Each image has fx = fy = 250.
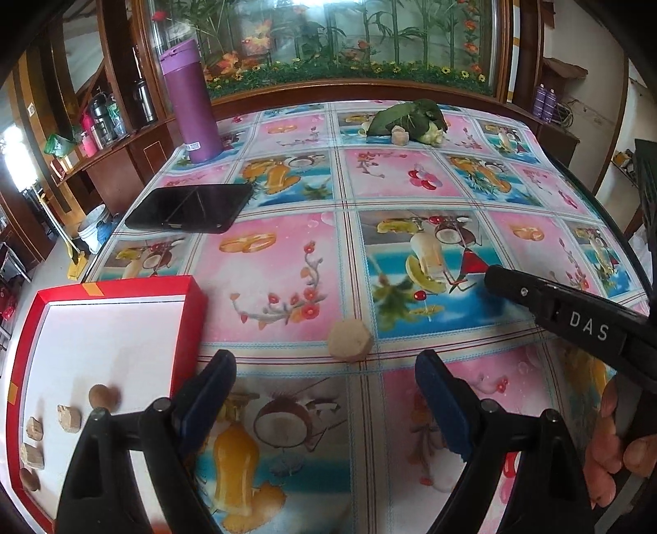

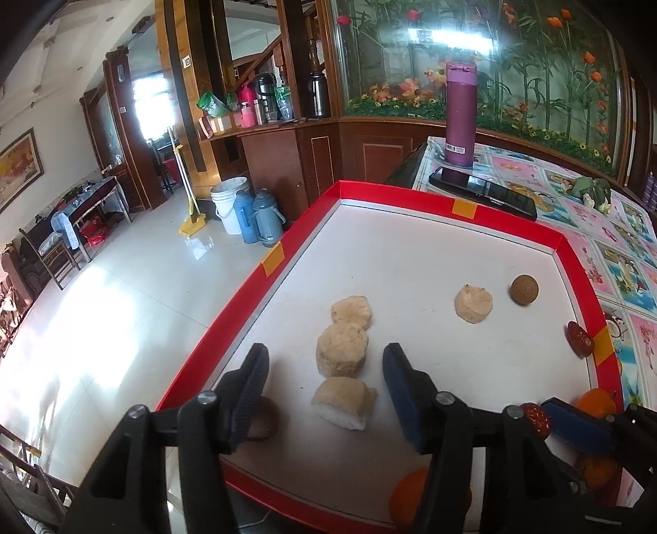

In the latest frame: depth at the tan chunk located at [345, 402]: 96 mm
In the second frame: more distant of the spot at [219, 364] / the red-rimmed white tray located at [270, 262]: the red-rimmed white tray located at [270, 262]
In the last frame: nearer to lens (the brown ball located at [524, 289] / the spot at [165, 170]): the brown ball located at [524, 289]
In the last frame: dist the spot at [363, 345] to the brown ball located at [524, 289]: 132 mm
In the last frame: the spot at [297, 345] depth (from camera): 145 mm
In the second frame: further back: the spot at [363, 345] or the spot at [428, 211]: the spot at [428, 211]
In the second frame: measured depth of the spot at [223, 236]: 1809 mm
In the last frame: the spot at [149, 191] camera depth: 2632 mm
